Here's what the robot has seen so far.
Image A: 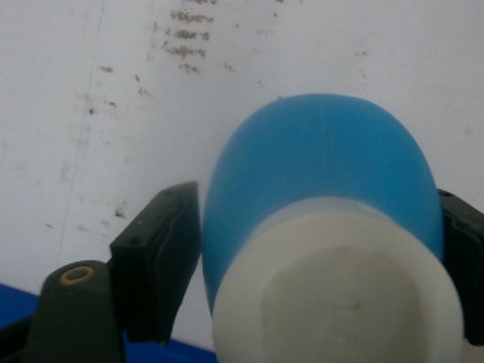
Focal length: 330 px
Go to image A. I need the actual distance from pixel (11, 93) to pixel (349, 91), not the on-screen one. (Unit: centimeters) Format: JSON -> {"result_cm": 24}
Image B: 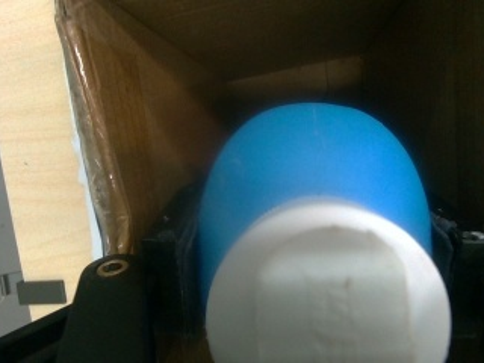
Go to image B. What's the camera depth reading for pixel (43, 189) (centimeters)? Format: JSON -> {"result_cm": 30}
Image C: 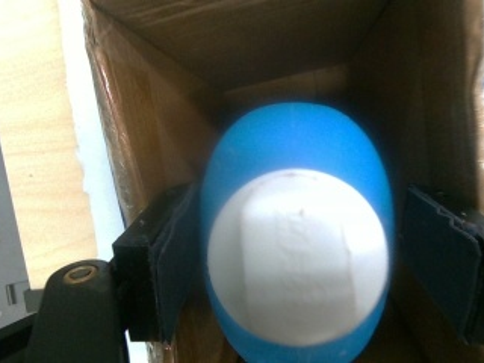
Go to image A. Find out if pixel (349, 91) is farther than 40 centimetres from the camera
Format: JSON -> {"result": false}
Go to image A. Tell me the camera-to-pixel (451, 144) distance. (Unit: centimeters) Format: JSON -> {"result_cm": 21}
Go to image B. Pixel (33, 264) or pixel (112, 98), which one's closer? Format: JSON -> {"result": "pixel (112, 98)"}
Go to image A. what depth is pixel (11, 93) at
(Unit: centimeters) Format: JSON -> {"result_cm": 25}
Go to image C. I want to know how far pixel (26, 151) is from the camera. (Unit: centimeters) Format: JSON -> {"result_cm": 31}
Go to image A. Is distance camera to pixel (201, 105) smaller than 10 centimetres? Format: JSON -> {"result": false}
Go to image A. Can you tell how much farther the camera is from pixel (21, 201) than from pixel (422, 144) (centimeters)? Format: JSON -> {"result_cm": 5}
